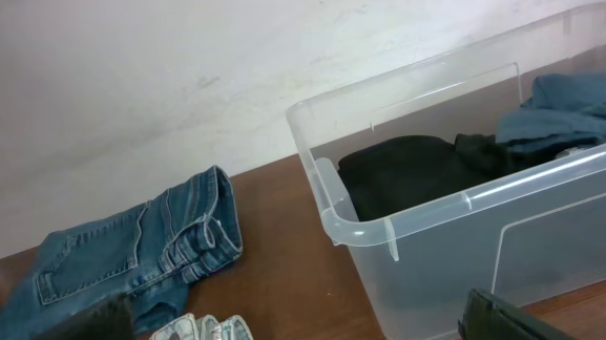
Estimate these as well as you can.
Along where the gripper points, the separation between its tips and the denim at (145, 251) is 26.1 centimetres.
To center on the denim at (145, 251), the arm must translate left.
I need to move sideways to line up with the container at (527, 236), and the move is 14.0 centimetres to the right.
